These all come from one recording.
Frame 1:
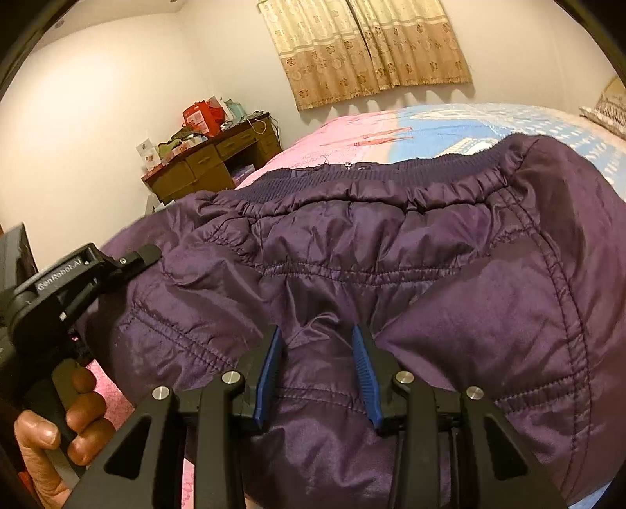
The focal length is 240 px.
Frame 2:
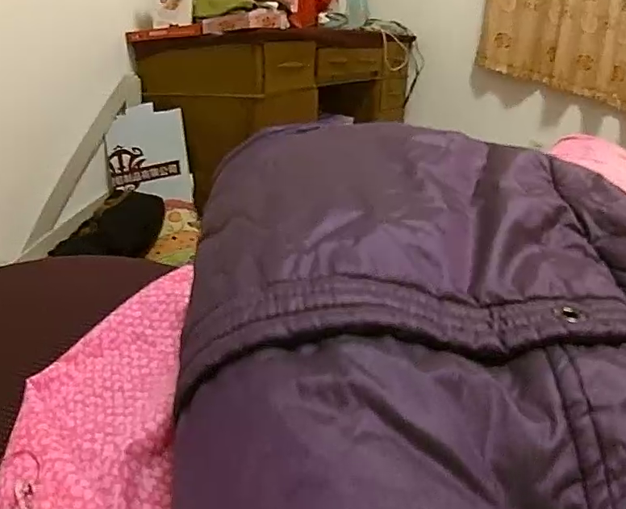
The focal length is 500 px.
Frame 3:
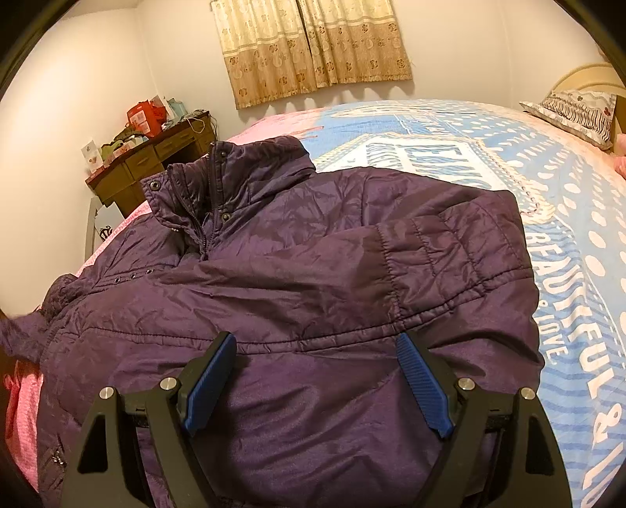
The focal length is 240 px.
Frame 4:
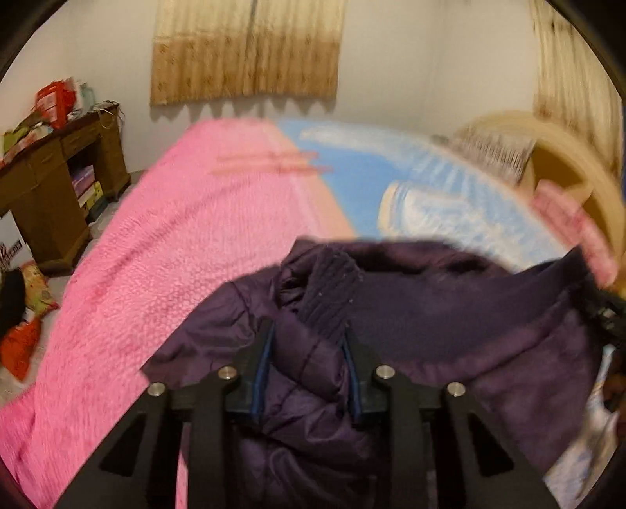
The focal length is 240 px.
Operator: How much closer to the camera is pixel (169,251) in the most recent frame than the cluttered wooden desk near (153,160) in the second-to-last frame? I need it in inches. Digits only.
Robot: 37.3
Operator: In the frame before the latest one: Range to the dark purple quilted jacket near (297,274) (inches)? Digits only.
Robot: 5.4
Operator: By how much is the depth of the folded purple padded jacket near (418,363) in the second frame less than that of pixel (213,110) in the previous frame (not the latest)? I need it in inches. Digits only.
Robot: 61.6
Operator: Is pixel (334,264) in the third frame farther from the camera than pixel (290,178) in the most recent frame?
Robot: No
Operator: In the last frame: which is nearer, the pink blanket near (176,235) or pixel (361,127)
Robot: pink blanket near (176,235)
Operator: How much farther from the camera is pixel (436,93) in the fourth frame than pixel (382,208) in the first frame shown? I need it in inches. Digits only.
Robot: 51.0
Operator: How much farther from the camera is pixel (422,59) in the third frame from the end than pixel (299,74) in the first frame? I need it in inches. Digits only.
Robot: 26.3
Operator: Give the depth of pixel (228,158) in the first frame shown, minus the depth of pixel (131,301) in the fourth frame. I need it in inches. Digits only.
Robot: 56.2
